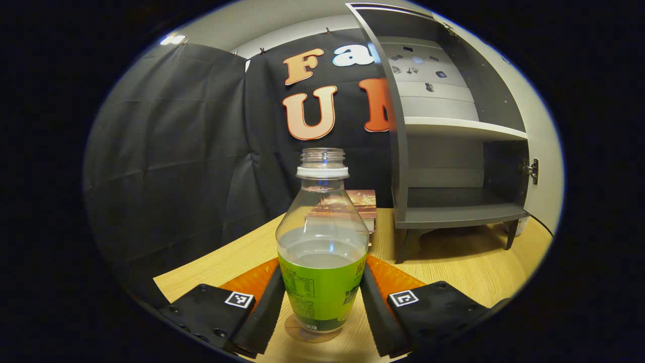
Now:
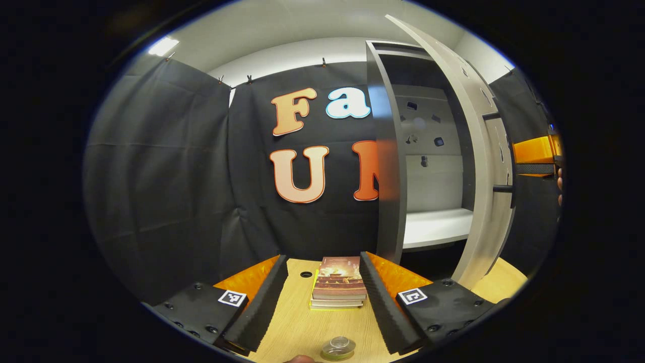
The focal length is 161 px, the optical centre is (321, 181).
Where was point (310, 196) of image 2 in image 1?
[321, 131]
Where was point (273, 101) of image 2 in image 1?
[284, 61]
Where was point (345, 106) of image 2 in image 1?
[350, 57]
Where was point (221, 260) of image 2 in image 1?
[228, 206]
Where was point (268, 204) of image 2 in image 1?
[281, 148]
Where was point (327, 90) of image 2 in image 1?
[333, 48]
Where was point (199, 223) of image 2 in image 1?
[210, 165]
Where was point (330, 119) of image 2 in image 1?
[337, 67]
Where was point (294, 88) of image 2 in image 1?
[303, 50]
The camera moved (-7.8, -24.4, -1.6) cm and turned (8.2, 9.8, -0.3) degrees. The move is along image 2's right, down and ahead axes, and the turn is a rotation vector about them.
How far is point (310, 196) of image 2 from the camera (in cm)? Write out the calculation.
Same point in image 1: (321, 131)
Lens distortion: too large to triangulate
Depth: about 80.1 cm
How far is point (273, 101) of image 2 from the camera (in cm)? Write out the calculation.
Same point in image 1: (284, 61)
Lens distortion: too large to triangulate
Depth: about 84.4 cm
